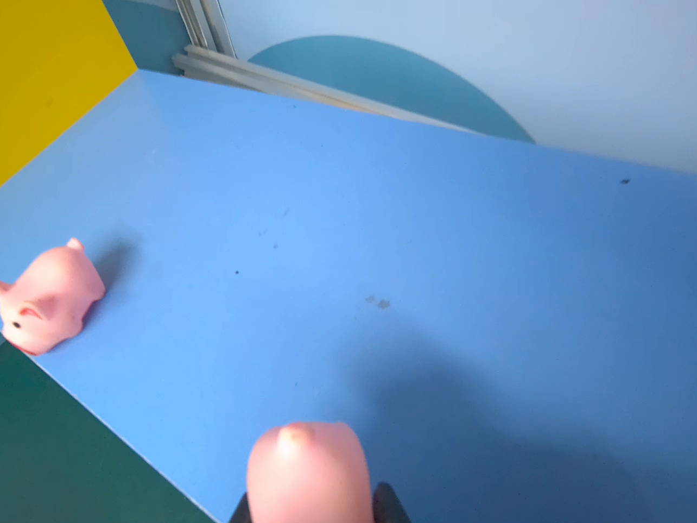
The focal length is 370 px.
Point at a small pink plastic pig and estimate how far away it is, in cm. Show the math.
Location: (48, 300)
Edges: (31, 263), (67, 338)
Size in pixels = √((67 - 31)² + (338 - 263)²) = 83 px
Actual size ≈ 3.6 cm
Depth = focal length · actual size / size in pixels = 370 · 3.6 / 83 = 16.0 cm
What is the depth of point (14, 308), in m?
0.16
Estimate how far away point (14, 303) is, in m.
0.16
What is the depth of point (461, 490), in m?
0.11
